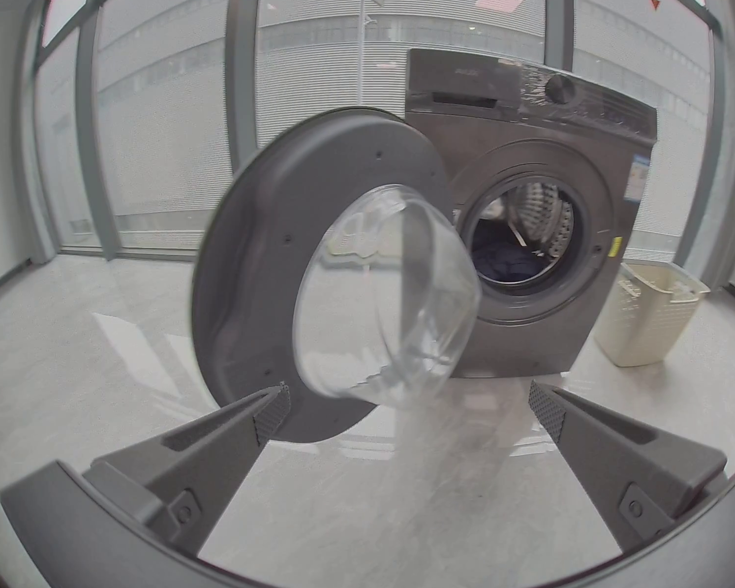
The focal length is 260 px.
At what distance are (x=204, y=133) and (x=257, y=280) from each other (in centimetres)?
148.1

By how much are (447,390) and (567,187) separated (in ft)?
2.068

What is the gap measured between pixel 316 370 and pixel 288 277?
0.365 ft

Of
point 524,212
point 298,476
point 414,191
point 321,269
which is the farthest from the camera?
point 524,212

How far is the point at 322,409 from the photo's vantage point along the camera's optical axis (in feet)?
1.002

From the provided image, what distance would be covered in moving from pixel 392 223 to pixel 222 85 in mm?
1403

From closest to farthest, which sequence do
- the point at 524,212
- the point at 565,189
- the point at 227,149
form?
the point at 565,189, the point at 524,212, the point at 227,149

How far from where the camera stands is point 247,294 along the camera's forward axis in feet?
0.597

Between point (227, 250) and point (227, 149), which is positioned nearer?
point (227, 250)

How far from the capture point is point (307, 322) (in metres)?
0.234

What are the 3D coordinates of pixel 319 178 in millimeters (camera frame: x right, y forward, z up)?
(-40, 188, 90)

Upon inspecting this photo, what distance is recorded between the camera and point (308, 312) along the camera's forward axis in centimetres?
23.1

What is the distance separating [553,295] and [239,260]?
66.7cm

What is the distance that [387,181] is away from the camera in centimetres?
25.2

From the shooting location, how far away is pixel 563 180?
1.287ft

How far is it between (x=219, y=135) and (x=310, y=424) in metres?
1.449

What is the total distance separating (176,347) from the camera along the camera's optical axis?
887 millimetres

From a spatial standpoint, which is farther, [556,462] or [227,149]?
[227,149]

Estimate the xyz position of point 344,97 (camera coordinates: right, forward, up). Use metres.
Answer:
(-0.133, 0.957, 0.885)

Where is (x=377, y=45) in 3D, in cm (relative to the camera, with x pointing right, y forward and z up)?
(0.3, 79.8, 107.6)

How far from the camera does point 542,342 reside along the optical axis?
624 millimetres

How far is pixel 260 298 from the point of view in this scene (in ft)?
0.621

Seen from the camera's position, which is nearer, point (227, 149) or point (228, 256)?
point (228, 256)
